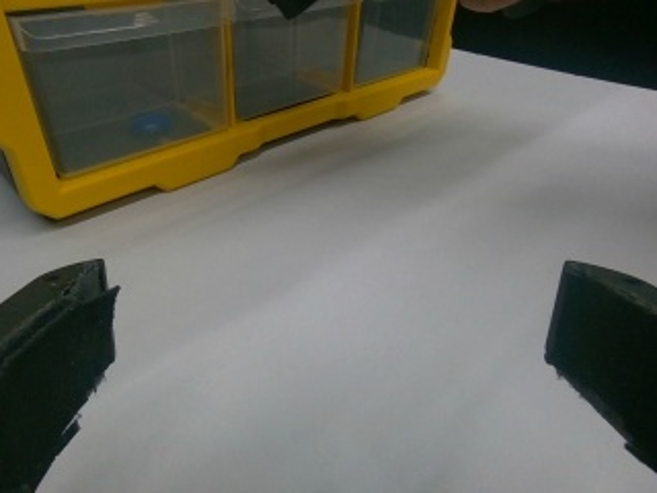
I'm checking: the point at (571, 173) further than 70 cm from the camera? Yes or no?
No.

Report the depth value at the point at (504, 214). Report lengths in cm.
28.3 cm.

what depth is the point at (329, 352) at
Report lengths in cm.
18.5 cm.

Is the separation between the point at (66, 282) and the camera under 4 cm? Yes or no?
No.

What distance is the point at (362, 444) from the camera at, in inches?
6.1 in.

